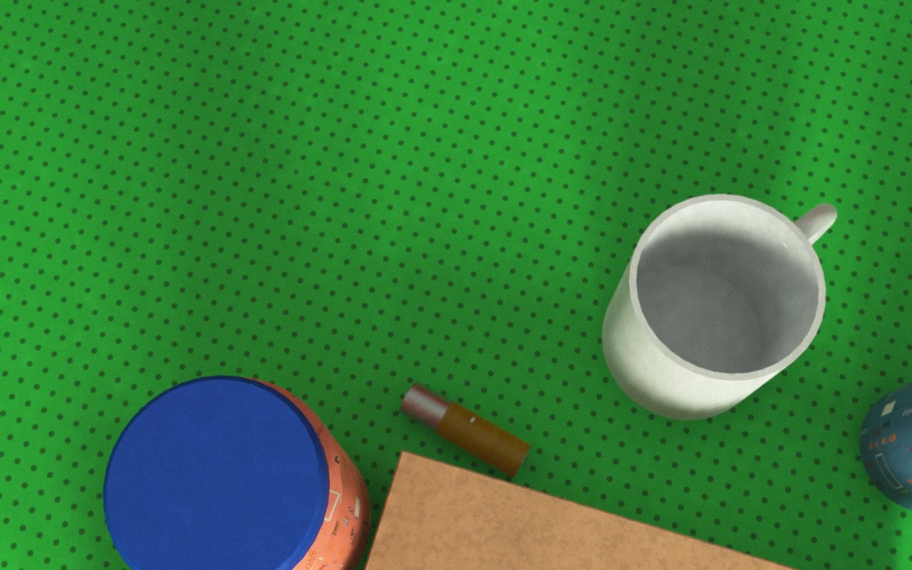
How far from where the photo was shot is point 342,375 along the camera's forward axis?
0.531 meters

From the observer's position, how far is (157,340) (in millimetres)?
537

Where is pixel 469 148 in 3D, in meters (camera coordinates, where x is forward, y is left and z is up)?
(0.567, -0.007, 0.074)

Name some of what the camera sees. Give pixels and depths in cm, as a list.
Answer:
- jar (233, 483): 36.6 cm

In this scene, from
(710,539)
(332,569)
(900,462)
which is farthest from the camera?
(710,539)

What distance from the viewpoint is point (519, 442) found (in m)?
0.504

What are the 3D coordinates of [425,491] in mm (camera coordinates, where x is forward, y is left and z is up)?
(447, 13, -88)

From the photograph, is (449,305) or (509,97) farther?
(509,97)

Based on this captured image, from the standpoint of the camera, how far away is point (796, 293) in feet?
1.550

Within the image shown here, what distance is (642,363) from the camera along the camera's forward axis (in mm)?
468

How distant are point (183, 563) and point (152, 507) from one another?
0.023 metres

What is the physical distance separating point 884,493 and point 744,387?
11.1 cm

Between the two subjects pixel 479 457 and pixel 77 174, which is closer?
pixel 479 457

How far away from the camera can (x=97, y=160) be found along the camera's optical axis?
0.567 metres

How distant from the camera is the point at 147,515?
14.28 inches

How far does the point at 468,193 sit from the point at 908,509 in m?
0.269

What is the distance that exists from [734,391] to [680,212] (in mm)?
81

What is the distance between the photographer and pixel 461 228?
1.817 feet
